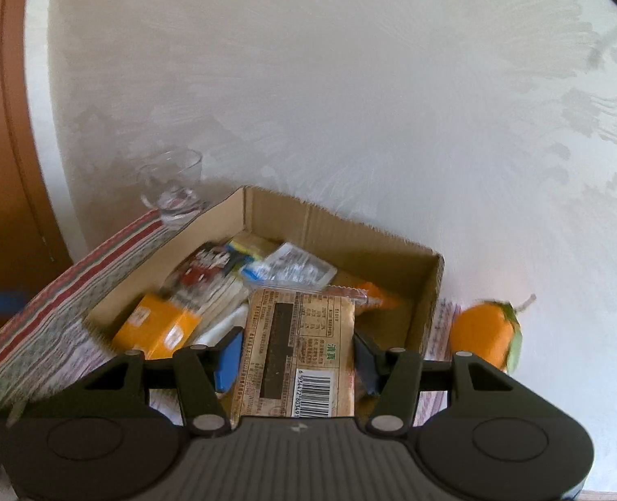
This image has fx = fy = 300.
* **sensor-to-spot at pixel (163, 199) distance:** 397 mm
* **the spot at pixel (267, 355) depth value:** 122 mm
* **the spot at pixel (515, 182) or the spot at pixel (369, 192) farther away:** The spot at pixel (369, 192)
